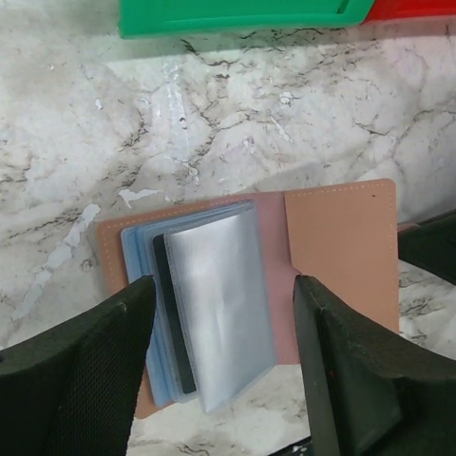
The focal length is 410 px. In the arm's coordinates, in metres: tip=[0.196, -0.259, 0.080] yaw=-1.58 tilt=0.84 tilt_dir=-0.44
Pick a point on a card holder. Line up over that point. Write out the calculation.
Card holder: pixel (341, 247)
Going straight down, the gripper lands at: (189, 263)
Gap right in the picture ≈ 0.086 m
Gap up in the picture ≈ 0.001 m
Picture right, in the arm's axes = (cos(yaw), sin(yaw)) = (cos(-1.58), sin(-1.58)) = (-0.009, -1.000)
Picture up, in the arm's axes = (-sin(yaw), cos(yaw)) = (1.000, -0.009)
Move = gap right · picture right + gap up · picture up = 0.086 · (-0.009, -1.000) + 0.001 · (1.000, -0.009) = (0.000, -0.086) m
Goal = tip + move = (0.196, -0.259) + (0.000, -0.086) = (0.196, -0.345) m
Length of the move = √(0.000² + (-0.086)²) = 0.086 m
Already lined up (within 0.02 m)? 0.086 ≥ 0.02, so no
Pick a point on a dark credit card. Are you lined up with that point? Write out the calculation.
Dark credit card: pixel (166, 313)
Going straight down, the gripper lands at: (189, 263)
Gap right in the picture ≈ -0.009 m
Gap up in the picture ≈ -0.025 m
Picture right, in the arm's axes = (cos(yaw), sin(yaw)) = (cos(-1.58), sin(-1.58)) = (-0.009, -1.000)
Picture up, in the arm's axes = (-sin(yaw), cos(yaw)) = (1.000, -0.009)
Move = gap right · picture right + gap up · picture up = -0.009 · (-0.009, -1.000) + (-0.025) · (1.000, -0.009) = (-0.025, 0.009) m
Goal = tip + move = (0.196, -0.259) + (-0.025, 0.009) = (0.171, -0.250) m
Length of the move = √((-0.025)² + 0.009²) = 0.027 m
Lined up (within 0.02 m)? 0.027 ≥ 0.02, so no
